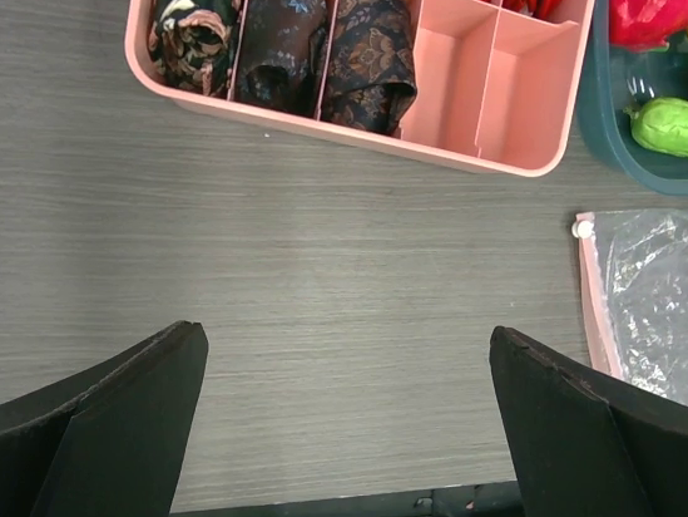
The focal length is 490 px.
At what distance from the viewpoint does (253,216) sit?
0.404 metres

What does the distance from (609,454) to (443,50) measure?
0.402 metres

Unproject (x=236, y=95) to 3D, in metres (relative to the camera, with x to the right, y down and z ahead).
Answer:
(-0.071, -0.108, 0.331)

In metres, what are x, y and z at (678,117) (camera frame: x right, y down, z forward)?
(0.292, -0.123, 0.421)

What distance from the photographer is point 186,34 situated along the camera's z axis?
1.015ft

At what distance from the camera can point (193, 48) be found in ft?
1.034

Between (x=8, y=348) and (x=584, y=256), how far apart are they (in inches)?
19.39

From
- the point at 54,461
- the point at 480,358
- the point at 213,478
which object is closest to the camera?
the point at 54,461

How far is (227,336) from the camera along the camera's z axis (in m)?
0.407

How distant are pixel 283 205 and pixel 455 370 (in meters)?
0.214

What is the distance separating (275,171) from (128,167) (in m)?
0.112

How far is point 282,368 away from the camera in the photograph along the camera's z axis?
417 millimetres

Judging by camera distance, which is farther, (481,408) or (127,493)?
(481,408)

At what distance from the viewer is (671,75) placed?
463mm

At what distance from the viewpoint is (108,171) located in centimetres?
38.2

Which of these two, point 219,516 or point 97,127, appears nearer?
point 97,127

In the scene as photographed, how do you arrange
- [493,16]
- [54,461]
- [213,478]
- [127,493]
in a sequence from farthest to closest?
[213,478], [493,16], [127,493], [54,461]

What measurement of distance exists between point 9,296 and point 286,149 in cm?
24.0

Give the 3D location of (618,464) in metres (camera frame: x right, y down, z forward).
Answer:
(0.044, 0.033, 0.076)

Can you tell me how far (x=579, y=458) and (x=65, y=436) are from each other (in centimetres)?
9.0

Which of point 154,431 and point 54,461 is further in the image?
point 154,431

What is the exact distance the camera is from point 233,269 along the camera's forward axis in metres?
0.404

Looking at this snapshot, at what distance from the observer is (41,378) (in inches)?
15.12
